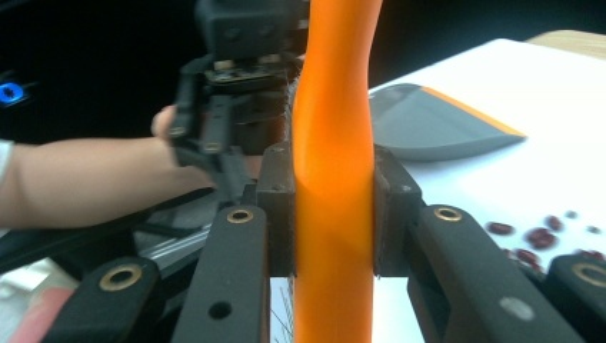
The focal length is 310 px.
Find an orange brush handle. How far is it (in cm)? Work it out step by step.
Location: (333, 159)
Edges: (294, 170), (371, 172)
Apparent size = sqrt((371 - 294)^2 + (172 - 170)^2) = 77 px
Physical size: about 2.0 cm
Distance = focal length * physical size / apparent size = 310 * 2.0 / 77 = 8.1 cm
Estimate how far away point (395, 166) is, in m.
0.088
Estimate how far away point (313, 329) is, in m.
0.085
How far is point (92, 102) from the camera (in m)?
1.000
